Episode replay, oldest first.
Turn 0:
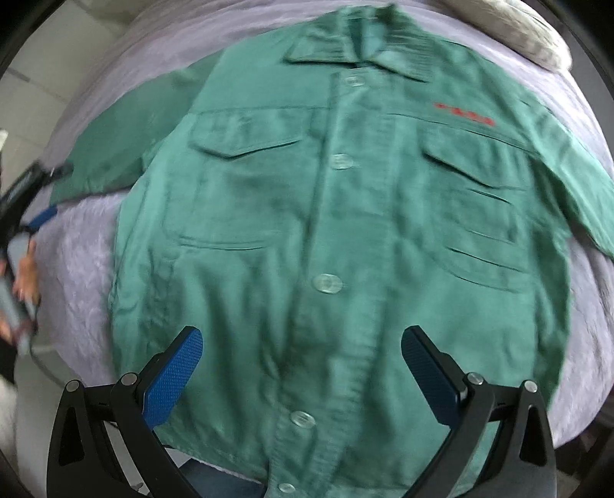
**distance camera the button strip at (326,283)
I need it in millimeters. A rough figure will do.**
166 mm

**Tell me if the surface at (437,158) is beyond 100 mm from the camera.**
yes

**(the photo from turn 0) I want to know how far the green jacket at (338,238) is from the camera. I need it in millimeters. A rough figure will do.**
177 mm

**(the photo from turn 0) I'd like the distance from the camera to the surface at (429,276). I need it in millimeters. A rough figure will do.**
158 mm

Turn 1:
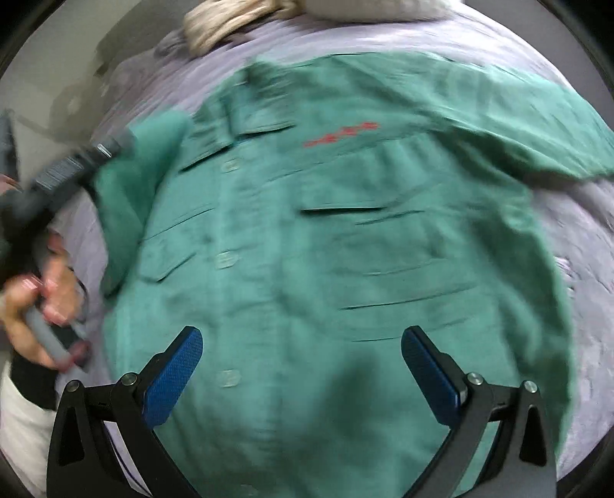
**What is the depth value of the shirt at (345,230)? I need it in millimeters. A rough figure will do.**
182 mm

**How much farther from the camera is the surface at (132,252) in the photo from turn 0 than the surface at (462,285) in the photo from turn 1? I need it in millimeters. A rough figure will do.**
69 mm

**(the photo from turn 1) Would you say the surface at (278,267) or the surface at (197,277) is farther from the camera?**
the surface at (197,277)

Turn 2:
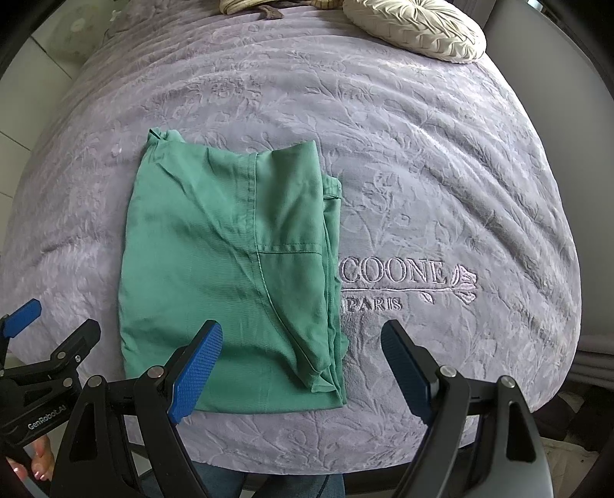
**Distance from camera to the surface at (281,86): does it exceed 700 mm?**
no

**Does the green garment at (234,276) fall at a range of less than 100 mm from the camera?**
no

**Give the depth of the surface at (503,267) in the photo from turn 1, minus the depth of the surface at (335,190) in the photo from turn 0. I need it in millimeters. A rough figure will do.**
-66 mm

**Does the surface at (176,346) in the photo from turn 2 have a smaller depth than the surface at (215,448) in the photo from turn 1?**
no

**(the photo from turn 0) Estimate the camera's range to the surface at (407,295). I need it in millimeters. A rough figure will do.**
155 mm

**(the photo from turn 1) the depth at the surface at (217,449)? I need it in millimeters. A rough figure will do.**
138 mm

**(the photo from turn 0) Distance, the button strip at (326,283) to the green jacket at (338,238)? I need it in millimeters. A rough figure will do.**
37 mm

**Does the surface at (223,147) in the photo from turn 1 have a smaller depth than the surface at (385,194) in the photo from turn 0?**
no

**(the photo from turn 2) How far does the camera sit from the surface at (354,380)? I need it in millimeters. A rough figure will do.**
217 mm

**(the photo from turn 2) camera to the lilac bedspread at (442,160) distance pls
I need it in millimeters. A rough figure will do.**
267 mm

